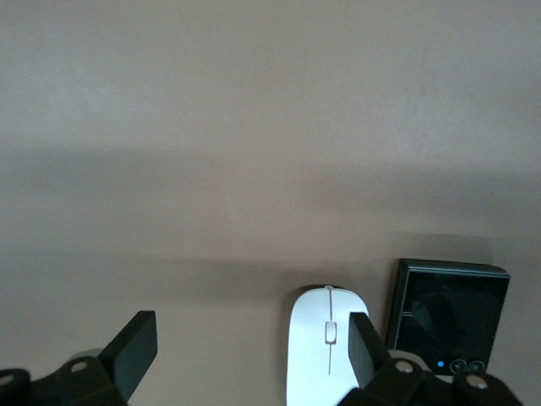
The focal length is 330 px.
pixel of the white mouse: 320,351
